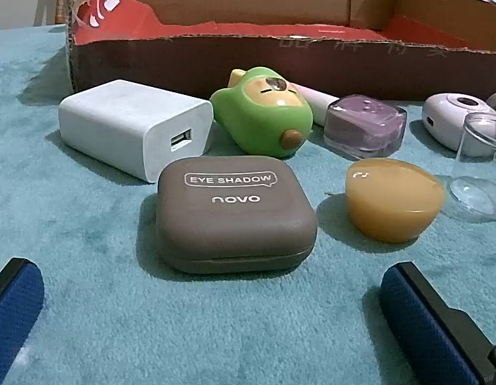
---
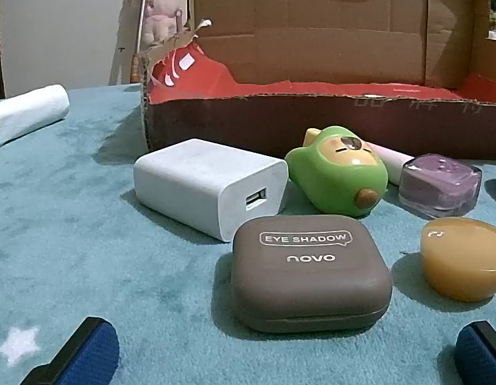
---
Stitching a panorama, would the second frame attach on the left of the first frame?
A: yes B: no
A

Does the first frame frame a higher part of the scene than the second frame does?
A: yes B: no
B

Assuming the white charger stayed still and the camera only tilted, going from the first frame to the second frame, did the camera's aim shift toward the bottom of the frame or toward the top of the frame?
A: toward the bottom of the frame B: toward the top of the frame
B

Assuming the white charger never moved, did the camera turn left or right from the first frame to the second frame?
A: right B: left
B

